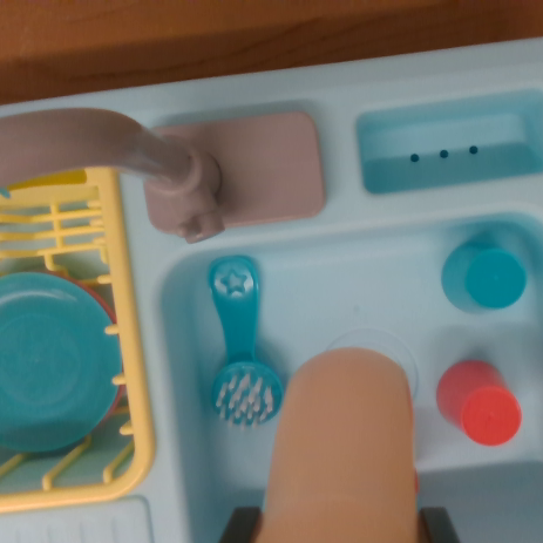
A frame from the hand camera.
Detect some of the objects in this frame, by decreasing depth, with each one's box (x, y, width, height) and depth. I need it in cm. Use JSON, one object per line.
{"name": "blue toy brush", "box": [209, 256, 75, 172], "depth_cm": 39.2}
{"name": "red cup", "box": [436, 360, 86, 86], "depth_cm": 36.0}
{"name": "teal cup", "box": [442, 242, 85, 70], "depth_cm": 35.7}

